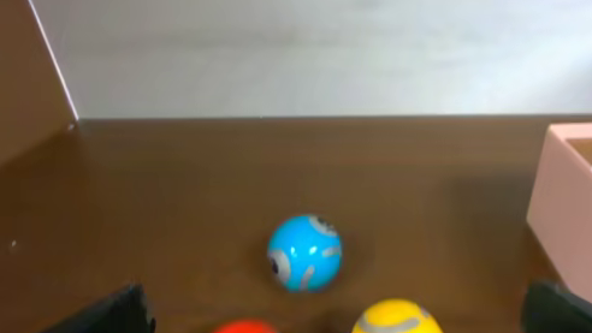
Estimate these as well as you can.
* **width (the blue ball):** 0.056 metres.
